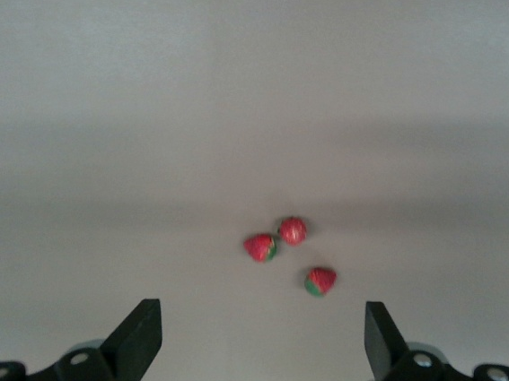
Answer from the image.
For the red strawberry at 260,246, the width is 31mm.
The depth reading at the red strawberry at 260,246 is 395mm.
